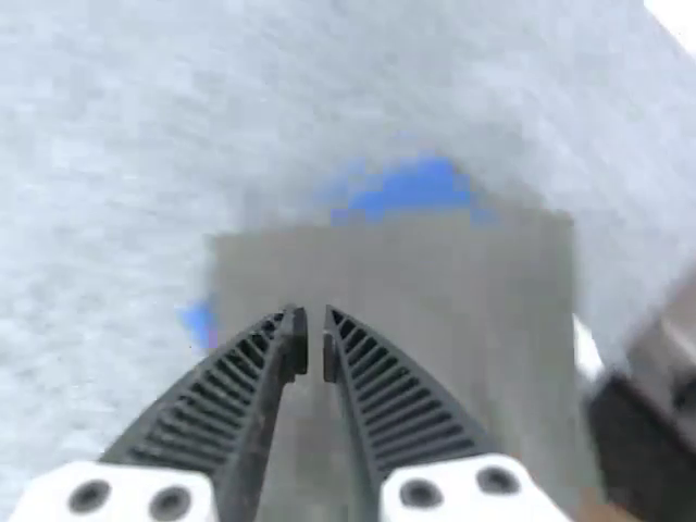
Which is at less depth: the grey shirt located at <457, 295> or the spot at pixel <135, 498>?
The spot at pixel <135, 498>.

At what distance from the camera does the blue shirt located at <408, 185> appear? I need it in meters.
0.302 meters.

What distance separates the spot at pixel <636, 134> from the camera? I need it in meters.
0.304 meters.

